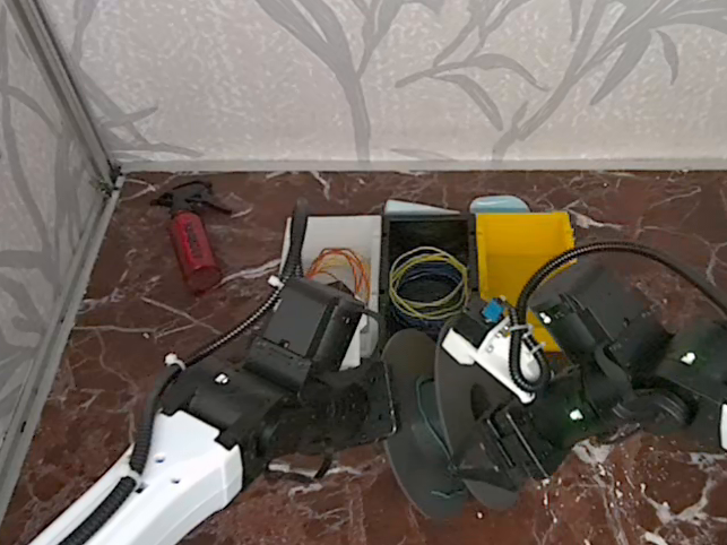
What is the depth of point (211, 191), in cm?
120.6
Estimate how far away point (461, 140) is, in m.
1.249
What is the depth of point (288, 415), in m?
0.576
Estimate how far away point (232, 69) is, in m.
1.148
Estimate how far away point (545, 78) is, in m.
1.168
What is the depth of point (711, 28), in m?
1.111
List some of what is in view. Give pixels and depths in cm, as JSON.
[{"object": "yellow and blue cable coil", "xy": [430, 286], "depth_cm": 108.6}]
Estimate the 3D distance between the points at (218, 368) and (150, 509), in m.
0.116
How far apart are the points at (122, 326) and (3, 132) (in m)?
0.278
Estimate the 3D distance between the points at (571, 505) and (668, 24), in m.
0.626
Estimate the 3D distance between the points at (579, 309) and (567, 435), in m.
0.121
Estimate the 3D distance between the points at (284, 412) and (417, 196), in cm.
66.6
